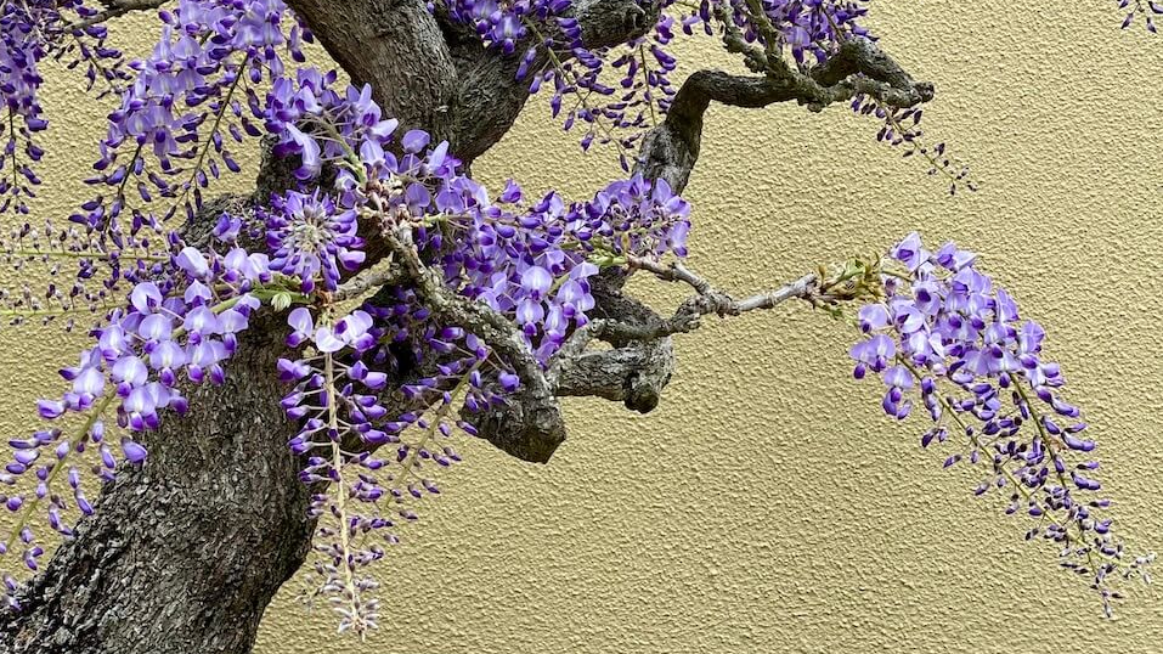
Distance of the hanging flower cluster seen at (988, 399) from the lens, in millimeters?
Estimated at 1569 mm.
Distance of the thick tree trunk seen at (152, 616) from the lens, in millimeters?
Estimated at 1705 mm.
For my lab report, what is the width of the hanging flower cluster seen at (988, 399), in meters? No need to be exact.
0.09 m
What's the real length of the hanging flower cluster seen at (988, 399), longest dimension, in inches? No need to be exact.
9 in end to end.
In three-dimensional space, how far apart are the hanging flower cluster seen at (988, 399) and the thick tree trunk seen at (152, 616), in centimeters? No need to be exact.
54 cm or so.
